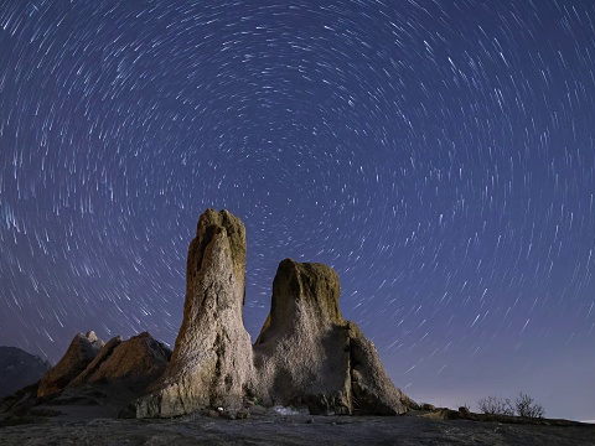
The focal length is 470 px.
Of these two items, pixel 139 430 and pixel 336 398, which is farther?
pixel 336 398

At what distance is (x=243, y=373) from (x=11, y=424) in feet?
25.1

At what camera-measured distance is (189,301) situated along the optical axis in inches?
725

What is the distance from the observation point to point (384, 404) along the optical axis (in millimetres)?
17994

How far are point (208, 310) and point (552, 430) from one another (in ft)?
38.7

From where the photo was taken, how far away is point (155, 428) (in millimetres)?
10589

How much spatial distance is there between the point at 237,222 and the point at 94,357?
10693 millimetres

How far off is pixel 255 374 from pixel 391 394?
5.43 meters

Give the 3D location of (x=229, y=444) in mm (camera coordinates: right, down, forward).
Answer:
(-1327, 4343, 9020)

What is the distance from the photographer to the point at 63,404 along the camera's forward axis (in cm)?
1664

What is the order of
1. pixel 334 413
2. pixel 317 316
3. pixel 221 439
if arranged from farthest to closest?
pixel 317 316 > pixel 334 413 > pixel 221 439

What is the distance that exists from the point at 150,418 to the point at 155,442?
15.2ft

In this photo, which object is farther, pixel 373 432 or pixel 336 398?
pixel 336 398

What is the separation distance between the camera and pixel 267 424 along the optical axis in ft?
41.1

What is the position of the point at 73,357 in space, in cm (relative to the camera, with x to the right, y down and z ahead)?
(-1179, 714, 2393)

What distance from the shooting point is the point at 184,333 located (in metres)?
16.9

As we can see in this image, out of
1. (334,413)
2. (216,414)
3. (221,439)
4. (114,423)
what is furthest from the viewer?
(334,413)

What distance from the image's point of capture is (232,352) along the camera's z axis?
1698cm

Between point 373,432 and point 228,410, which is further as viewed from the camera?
point 228,410

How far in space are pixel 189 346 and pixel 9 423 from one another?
19.2 feet

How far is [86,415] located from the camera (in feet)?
46.3

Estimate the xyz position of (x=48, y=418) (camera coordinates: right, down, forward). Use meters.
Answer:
(-7.17, 5.66, 13.06)

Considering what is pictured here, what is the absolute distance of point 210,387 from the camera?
1550 centimetres
